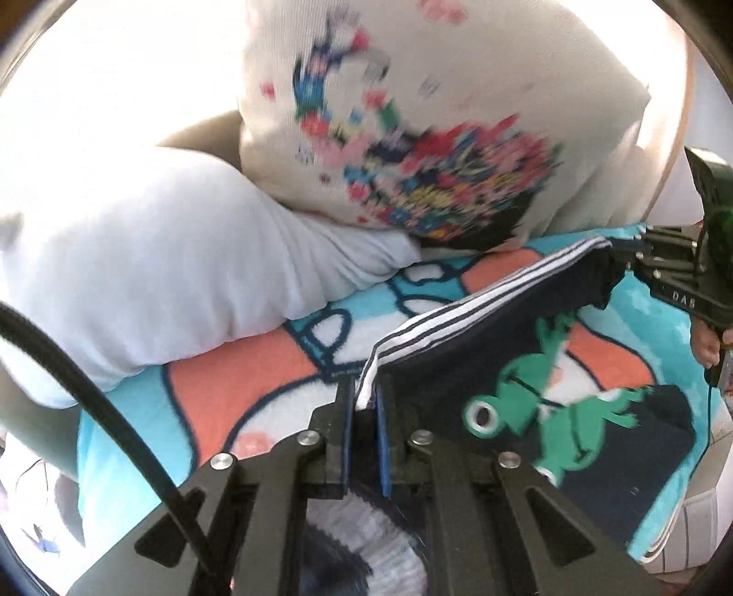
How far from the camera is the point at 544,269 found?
0.151 meters

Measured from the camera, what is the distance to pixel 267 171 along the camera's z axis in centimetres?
17.5

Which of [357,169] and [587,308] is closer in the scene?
[357,169]

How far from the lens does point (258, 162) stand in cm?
17.0

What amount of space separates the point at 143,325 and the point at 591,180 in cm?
53.9

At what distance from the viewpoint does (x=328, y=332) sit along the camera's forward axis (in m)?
0.245

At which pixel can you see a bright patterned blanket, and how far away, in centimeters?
(238, 381), 21.8 centimeters

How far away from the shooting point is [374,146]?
0.141 metres

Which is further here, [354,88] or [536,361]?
[536,361]

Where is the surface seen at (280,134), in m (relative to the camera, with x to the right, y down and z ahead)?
(-0.050, -0.104, 0.140)

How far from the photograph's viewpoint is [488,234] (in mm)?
233

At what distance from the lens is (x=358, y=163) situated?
15.3 centimetres

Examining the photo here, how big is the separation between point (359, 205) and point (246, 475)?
0.579ft

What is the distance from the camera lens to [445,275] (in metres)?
0.279

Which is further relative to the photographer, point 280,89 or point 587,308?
point 587,308

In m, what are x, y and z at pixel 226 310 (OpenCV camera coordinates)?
(-0.094, 0.001, 0.176)

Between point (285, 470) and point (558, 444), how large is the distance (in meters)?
0.209

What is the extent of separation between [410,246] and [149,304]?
208mm
